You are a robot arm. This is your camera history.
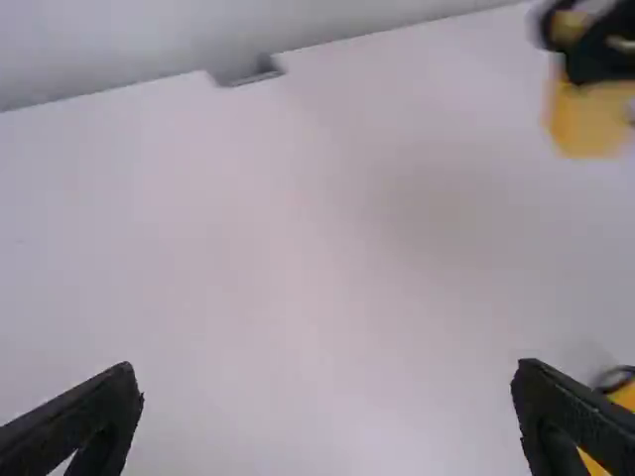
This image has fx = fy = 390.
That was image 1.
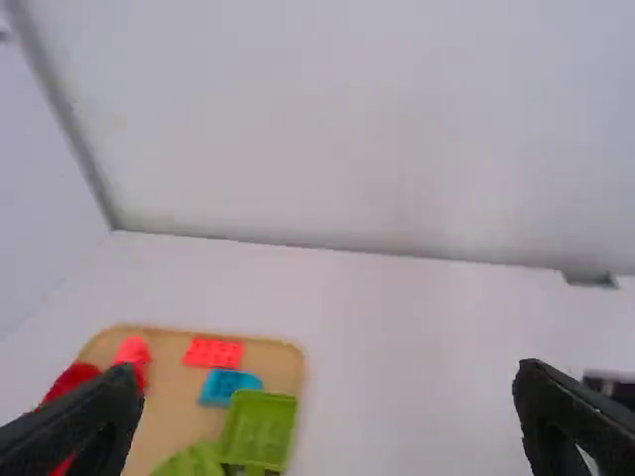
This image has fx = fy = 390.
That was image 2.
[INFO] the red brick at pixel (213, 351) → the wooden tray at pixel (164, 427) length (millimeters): 92
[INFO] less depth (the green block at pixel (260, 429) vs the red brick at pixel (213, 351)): green block
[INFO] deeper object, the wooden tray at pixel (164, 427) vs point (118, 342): point (118, 342)
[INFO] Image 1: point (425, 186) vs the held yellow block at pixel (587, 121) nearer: held yellow block at pixel (587, 121)
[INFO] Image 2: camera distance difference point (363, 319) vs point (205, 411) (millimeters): 92
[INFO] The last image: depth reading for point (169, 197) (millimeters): 634
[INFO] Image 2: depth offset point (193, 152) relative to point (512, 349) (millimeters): 121
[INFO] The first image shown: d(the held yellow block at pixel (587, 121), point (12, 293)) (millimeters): 280
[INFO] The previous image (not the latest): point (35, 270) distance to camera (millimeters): 211
